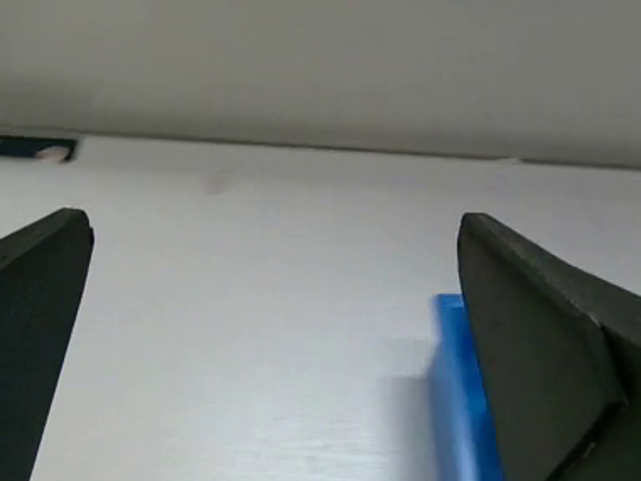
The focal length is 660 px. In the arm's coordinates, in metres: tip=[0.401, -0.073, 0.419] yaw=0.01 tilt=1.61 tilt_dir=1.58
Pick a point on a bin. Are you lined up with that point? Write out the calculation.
Bin: at (468, 432)
Going straight down, the gripper lands: below the image
Error right in the image ≈ 0.133 m
Error up in the image ≈ 0.058 m
Image right, in the arm's axes = (cos(yaw), sin(yaw)) = (cos(0.01), sin(0.01)) = (1.000, 0.010)
Image up, in the arm's axes = (-sin(yaw), cos(yaw)) = (-0.010, 1.000)
Move = error right × image right + error up × image up = 0.133 × (1.000, 0.010) + 0.058 × (-0.010, 1.000) = (0.132, 0.059) m
Target = tip + move = (0.401, -0.073) + (0.132, 0.059) = (0.533, -0.014) m
Length of the move = √(0.132² + 0.059²) = 0.145 m
Lined up (within 0.02 m)? 0.145 ≥ 0.02, so no
